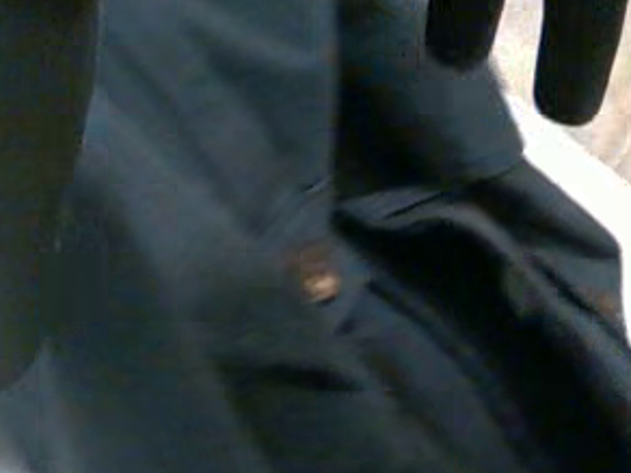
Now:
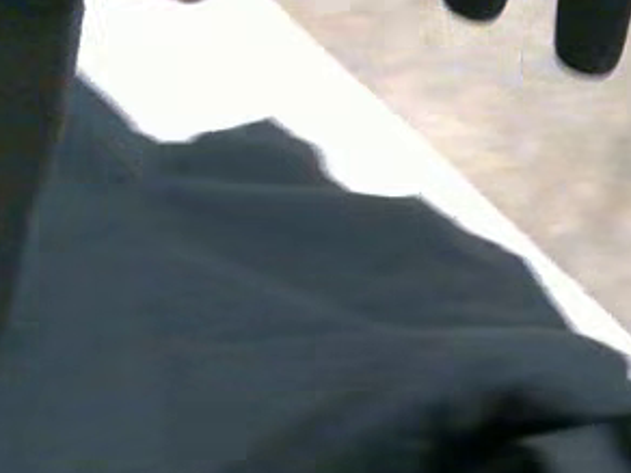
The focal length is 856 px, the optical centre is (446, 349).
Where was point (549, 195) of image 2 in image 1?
out of view
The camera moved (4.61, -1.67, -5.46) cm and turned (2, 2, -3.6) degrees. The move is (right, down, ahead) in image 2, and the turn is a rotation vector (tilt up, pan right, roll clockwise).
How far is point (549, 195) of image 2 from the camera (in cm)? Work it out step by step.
In image 1: out of view, so can't triangulate
Depth by eye ≈ 72.2 cm
